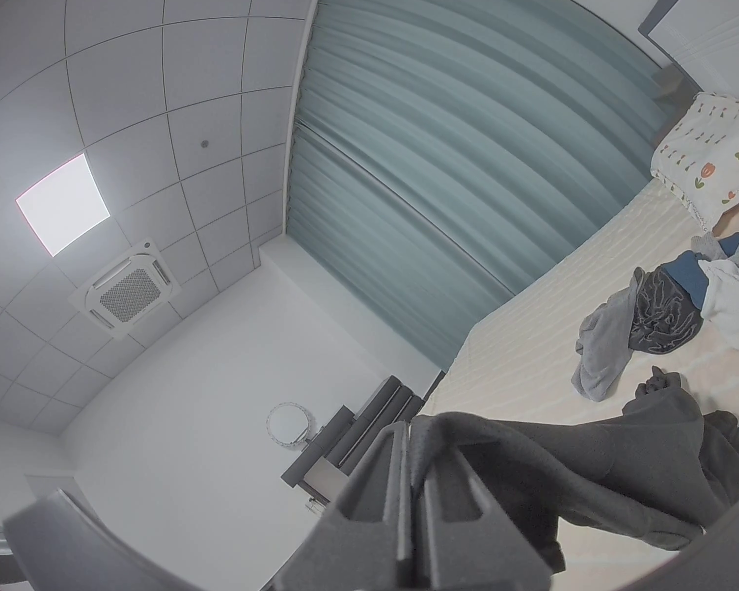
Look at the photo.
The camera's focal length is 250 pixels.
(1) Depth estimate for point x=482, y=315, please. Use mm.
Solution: Around 2088 millimeters.
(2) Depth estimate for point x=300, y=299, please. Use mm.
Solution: Around 3293 millimeters.
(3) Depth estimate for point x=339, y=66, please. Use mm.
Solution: Around 1551 millimeters.
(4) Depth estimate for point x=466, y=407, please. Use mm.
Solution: Around 966 millimeters.
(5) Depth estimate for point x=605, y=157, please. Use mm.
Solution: Around 872 millimeters.
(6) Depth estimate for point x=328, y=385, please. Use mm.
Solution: Around 3037 millimeters.
